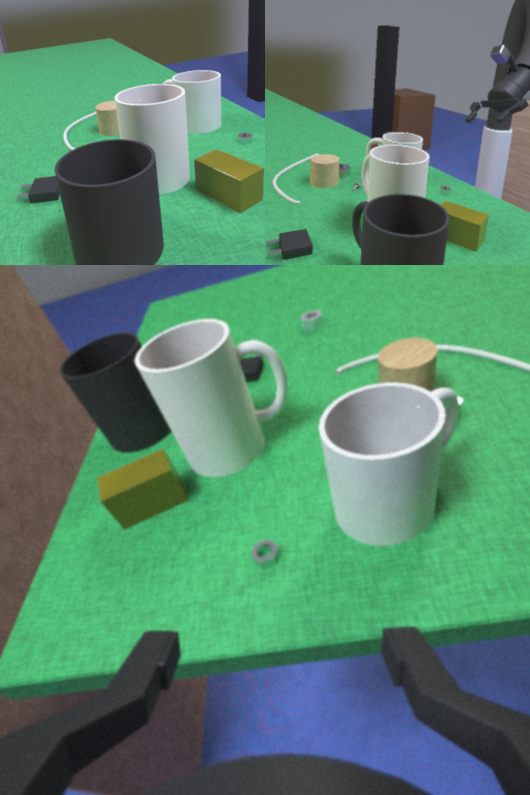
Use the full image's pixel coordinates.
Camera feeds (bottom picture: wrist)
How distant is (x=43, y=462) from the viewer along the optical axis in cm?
70.0

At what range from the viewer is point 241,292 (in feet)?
2.212

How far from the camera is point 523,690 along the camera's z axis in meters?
0.953

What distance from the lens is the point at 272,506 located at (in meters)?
0.337

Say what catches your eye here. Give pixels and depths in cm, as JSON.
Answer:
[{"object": "nut", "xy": [263, 549], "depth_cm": 30.4}, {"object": "mug", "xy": [393, 481], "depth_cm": 23.4}, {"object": "cylinder", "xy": [408, 363], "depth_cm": 34.0}, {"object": "block", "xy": [141, 489], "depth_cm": 34.5}]

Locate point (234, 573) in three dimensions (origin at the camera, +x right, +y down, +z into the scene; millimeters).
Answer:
(-22, 35, 302)

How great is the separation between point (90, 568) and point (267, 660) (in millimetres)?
183

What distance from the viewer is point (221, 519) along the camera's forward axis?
34.3 centimetres

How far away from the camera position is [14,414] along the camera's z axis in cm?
65.9

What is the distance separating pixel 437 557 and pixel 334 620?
0.276 ft

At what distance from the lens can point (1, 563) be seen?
57.8cm

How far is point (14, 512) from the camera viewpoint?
2.030 ft

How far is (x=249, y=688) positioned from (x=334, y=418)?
104.1 centimetres

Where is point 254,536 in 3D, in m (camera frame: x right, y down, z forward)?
(-0.007, 0.006, 0.321)
